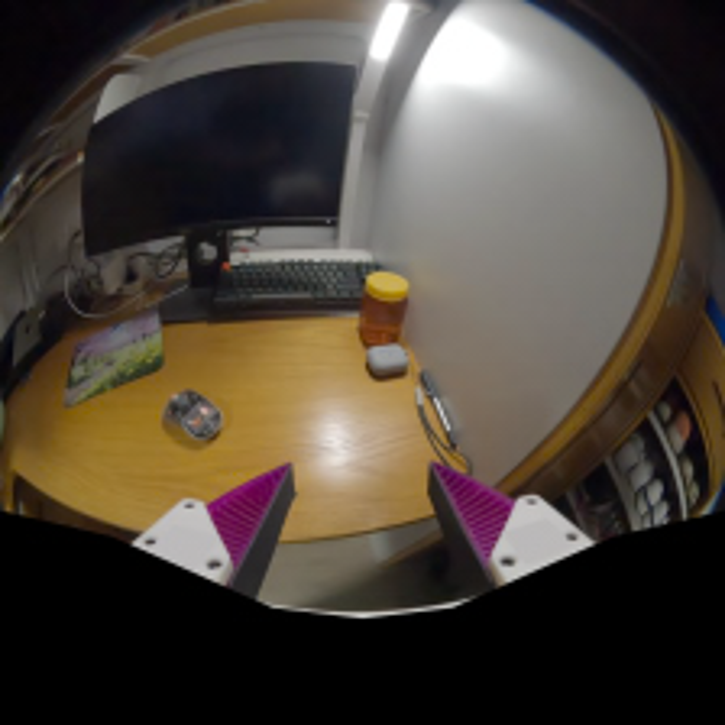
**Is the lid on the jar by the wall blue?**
No, the jar's lid is yellow.

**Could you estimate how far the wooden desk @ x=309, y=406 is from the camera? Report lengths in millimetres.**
~404 millimeters.

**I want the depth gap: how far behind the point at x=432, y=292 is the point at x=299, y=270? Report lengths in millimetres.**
~124 millimeters.

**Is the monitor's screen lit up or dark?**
The monitor's screen is dark.

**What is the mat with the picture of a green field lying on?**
The wooden desk

